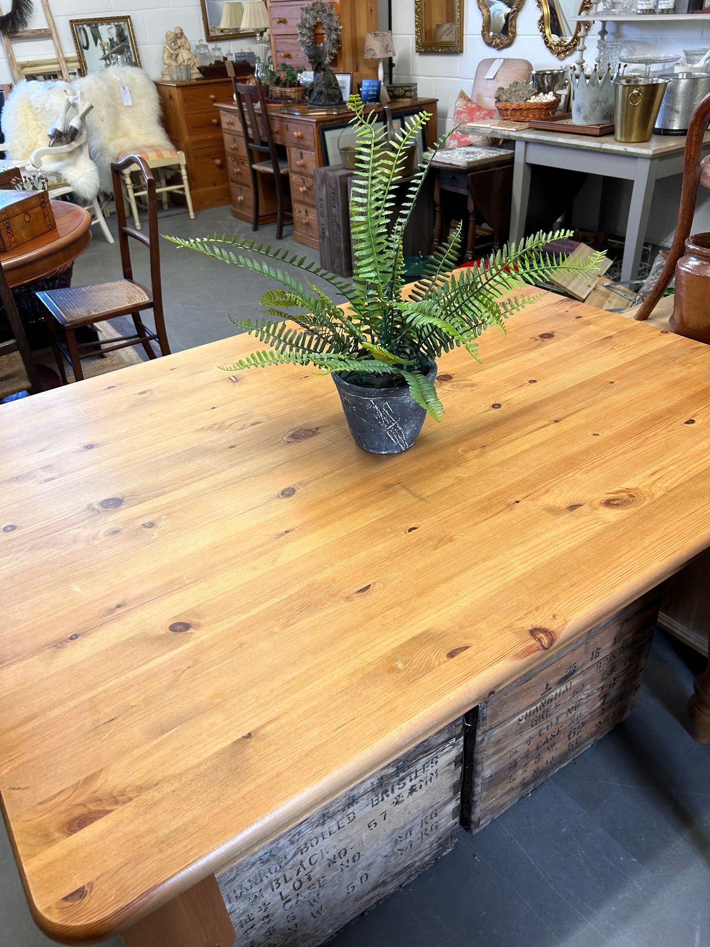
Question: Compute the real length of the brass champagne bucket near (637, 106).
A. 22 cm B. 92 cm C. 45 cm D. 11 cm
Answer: A.

